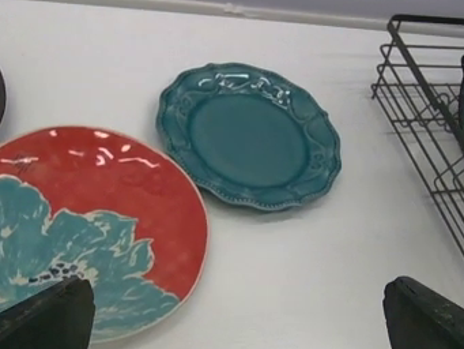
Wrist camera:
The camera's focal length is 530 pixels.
The forward offset of the red plate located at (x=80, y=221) from the gripper's fingertips along the approach axis is 0.215m.
With respect to the gripper tips, the lateral displacement of the red plate is 0.149m to the left.
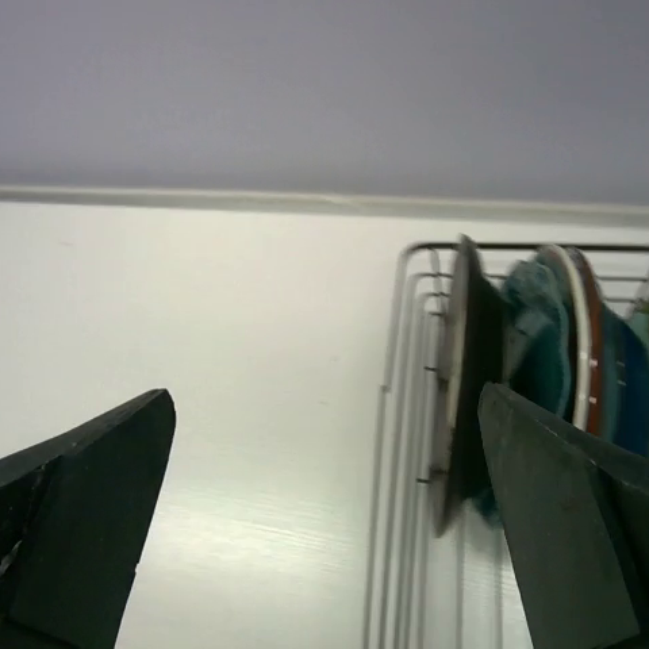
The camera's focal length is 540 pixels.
The forward offset of the rack located at (x=399, y=446) from the gripper's fingertips along the approach axis is 0.157m.
With respect to the gripper tips, the lateral displacement of the rack located at (x=399, y=446) is 0.057m to the right.
